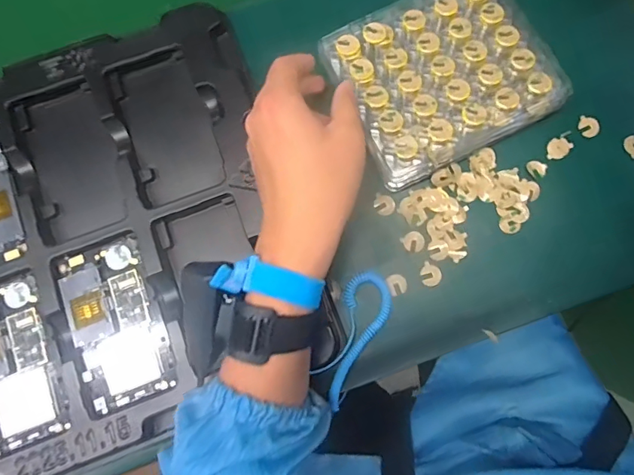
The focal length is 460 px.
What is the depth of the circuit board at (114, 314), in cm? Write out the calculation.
Opposite edges: (93, 246), (137, 402)
Physical size ≈ 13.1 cm
Size in pixels = √((137 − 93)² + (402 − 246)²) = 162 px
Distance = focal length × physical size / size in pixels = 460 × 13.1 / 162 = 37.2 cm
